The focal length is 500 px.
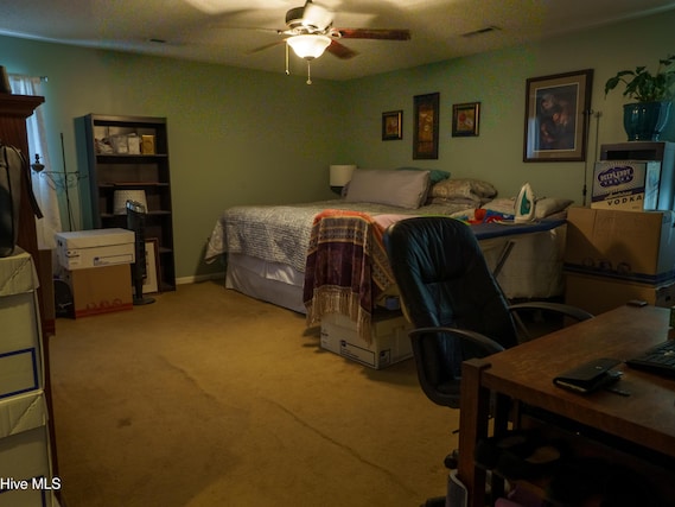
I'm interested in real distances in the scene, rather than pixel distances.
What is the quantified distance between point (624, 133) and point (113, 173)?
4.35 meters

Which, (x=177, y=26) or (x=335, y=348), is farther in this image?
(x=177, y=26)

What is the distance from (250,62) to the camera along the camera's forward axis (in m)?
5.08

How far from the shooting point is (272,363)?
305 cm

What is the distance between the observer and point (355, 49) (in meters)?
4.49

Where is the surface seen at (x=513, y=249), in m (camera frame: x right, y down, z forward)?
(1.25, -0.03, 3.59)

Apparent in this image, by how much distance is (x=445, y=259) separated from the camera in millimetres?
1867

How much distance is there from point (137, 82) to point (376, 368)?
3582mm

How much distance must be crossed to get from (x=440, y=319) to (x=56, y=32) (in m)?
3.93

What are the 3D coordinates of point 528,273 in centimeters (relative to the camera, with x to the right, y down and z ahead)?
(138, 15, 365)

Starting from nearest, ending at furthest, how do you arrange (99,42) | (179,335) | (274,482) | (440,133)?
(274,482)
(179,335)
(99,42)
(440,133)

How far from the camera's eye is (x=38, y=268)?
4.92 ft

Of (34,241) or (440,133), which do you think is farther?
(440,133)

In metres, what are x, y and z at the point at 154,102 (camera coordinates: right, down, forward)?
(-1.77, -1.46, 4.84)

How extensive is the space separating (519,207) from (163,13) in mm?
2815

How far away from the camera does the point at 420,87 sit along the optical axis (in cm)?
526

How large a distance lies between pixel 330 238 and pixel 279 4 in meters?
1.65

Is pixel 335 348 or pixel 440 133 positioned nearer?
pixel 335 348

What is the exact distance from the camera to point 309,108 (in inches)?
233

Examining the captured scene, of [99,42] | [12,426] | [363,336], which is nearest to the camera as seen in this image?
[12,426]

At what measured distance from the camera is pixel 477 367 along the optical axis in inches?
43.6

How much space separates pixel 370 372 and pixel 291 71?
3789mm

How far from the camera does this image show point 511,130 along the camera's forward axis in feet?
14.9
